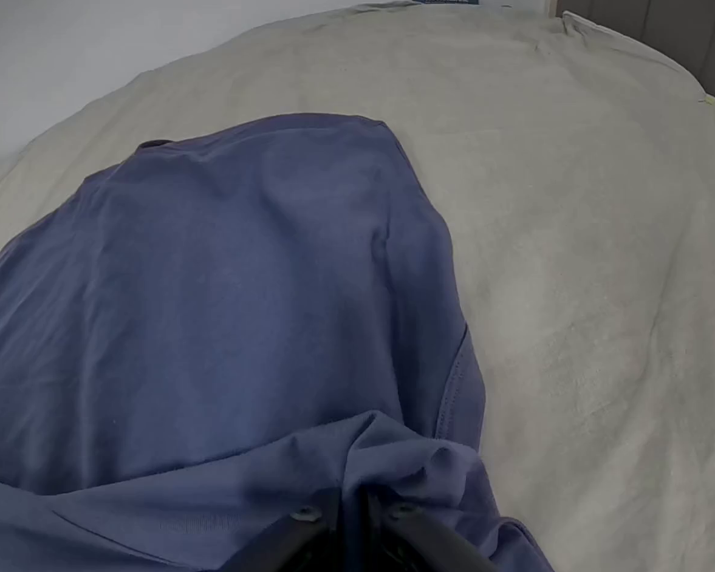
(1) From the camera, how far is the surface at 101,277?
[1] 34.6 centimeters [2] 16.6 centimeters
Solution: 2
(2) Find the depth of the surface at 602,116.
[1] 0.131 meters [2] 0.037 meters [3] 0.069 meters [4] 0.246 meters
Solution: 4
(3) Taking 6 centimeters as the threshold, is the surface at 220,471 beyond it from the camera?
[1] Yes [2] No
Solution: 1
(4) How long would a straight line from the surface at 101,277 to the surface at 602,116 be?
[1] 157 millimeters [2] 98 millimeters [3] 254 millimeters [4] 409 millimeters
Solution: 4
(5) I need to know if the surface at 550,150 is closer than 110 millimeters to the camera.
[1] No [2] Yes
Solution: 1
